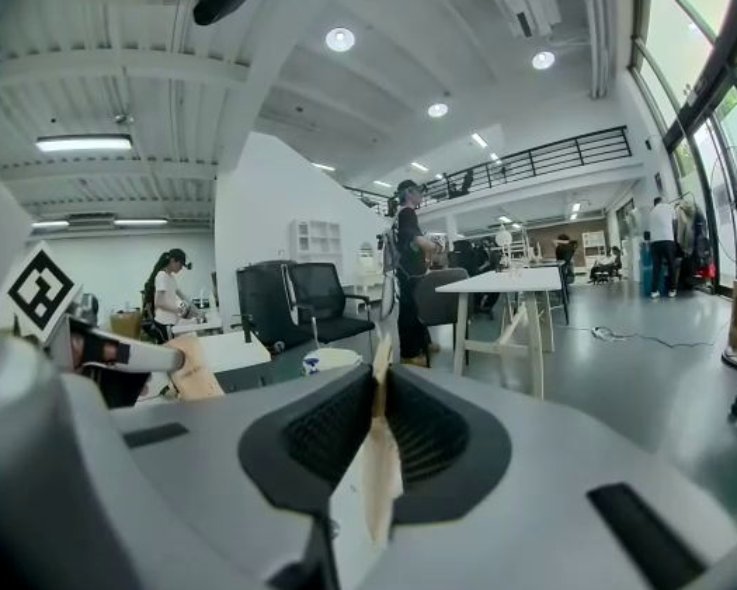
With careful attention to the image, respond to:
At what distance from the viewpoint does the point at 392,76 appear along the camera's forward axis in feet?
12.156

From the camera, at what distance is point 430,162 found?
6450mm

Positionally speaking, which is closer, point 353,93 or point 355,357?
point 355,357

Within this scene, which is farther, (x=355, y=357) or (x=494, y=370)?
(x=494, y=370)

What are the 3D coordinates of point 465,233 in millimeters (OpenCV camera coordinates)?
(3538, -2185, 7033)

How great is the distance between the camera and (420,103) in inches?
179.31

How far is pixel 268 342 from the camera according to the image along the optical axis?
2.263m

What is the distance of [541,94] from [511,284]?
19.922ft

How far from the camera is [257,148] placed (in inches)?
115.40

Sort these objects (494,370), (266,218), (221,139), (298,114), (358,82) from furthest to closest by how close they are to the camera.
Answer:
(298,114) > (358,82) > (266,218) > (221,139) > (494,370)

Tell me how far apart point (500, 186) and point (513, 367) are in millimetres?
4819

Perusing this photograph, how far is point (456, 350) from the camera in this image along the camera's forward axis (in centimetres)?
109.5

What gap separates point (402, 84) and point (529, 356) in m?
6.622

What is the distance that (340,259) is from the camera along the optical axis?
4189mm

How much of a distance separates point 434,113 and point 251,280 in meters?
5.476

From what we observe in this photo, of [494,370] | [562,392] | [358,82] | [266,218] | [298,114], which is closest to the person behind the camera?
[562,392]

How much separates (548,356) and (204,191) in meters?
5.819

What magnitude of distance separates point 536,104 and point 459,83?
2.094 metres

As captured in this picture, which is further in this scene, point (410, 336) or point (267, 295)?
point (267, 295)

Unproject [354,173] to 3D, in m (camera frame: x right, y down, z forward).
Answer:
(-0.635, -4.864, 7.690)

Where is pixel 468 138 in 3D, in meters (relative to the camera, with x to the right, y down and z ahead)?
(2.997, -4.705, 4.954)

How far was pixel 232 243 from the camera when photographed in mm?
2534

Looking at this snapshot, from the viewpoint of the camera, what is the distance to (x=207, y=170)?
2349 millimetres
